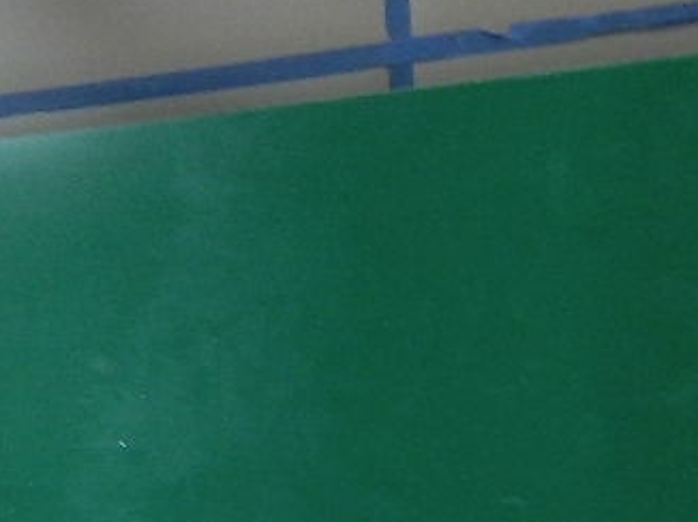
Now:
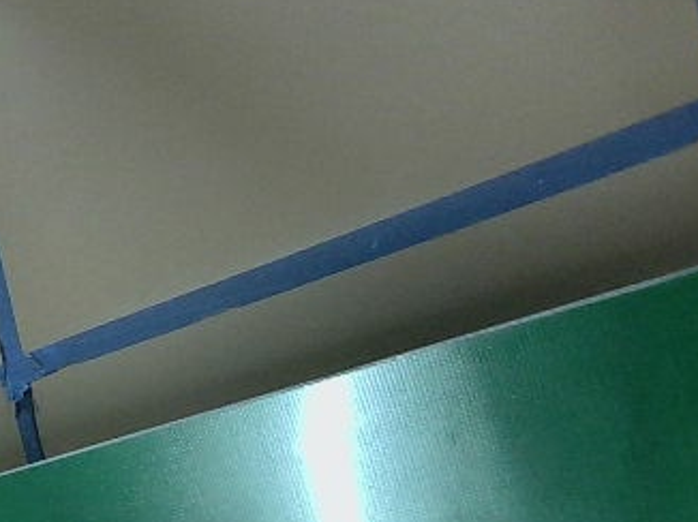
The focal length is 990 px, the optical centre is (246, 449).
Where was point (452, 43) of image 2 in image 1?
out of view
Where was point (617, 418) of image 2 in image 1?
[287, 180]
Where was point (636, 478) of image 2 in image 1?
[290, 218]
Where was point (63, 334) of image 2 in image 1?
out of view
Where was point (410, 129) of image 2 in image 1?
[194, 16]
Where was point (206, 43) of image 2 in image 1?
out of view
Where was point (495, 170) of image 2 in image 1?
[244, 57]
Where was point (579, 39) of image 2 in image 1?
out of view
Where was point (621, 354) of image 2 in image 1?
[296, 142]
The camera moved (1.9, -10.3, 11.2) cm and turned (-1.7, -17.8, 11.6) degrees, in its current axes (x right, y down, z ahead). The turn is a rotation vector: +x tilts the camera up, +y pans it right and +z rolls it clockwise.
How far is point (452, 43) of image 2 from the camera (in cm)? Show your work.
Same point in image 1: out of view, so can't triangulate
Depth by eye ~ 27.2 cm
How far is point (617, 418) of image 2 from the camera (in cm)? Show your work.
Same point in image 1: (287, 180)
Lens distortion: small
Without the rotation = (287, 180) rotated by (1.7, 17.8, -11.6) degrees = (545, 97)
Shift in y = 97 - 418 = -321 px
Pixels from centre = 97 - 449 = -352 px
Depth = (focal length * move down - pixels from centre * move ahead) / shift = (990 * (-10.3) - (-352) * 11.2) / (-321) = (-10197 - (-3942.4)) / (-321) = -6254.6 / (-321) = 19.5 cm
